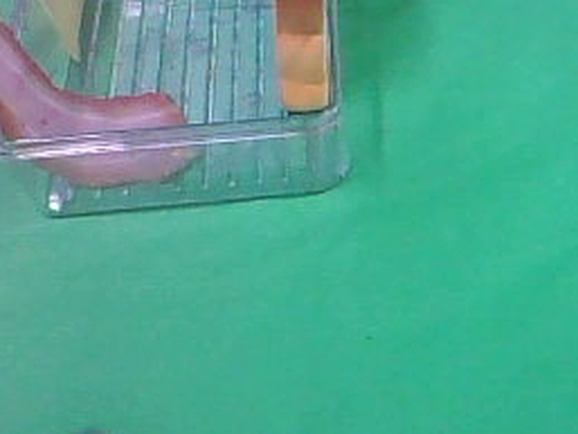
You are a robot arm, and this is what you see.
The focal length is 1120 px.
How far does the camera sit from the spot at pixel (531, 203), in mm? Roughly is fine.
Answer:
around 445 mm
depth of the spot at pixel (201, 223)
In mm, please. Roughly is fine.
Answer:
around 461 mm
For this image, determine the depth of the spot at pixel (124, 194). In mm, please. Roughly is fine.
Answer:
around 472 mm
What is the distance between the spot at pixel (374, 234) and the spot at pixel (124, 194), measured point to point, in mm? Roughly is fine.
Answer:
around 104 mm
Depth of the spot at pixel (374, 234) from the viewer, in mm? Roughly is fine.
Answer:
around 445 mm
From where the camera sits, does the spot at pixel (322, 396) lie nearer than the spot at pixel (23, 176)?
Answer:
yes
